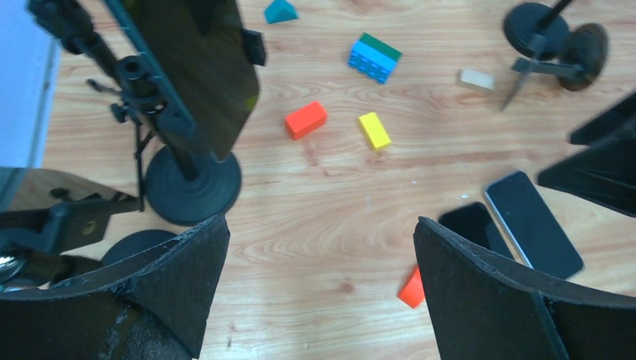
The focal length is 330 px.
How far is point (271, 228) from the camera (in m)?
0.385
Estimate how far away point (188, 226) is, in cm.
37.6
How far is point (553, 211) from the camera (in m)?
0.433
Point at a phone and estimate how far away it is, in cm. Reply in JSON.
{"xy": [535, 232], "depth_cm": 41.3}
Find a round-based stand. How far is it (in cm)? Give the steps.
Position in the image: (184, 200)
Opposite edges: (144, 183), (238, 193)
Size in pixels = sqrt((238 - 144)**2 + (193 - 183)**2) = 95 px
Actual size ~ 10.8 cm
Depth = focal length * actual size / size in pixels = 330 * 10.8 / 95 = 37.5 cm
